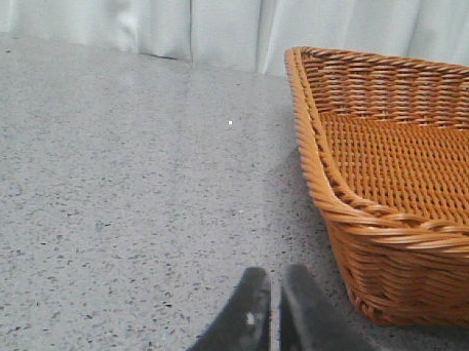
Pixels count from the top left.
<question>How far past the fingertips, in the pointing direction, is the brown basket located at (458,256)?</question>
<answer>about 6.4 cm</answer>
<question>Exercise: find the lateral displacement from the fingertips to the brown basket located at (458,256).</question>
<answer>6.7 cm right</answer>
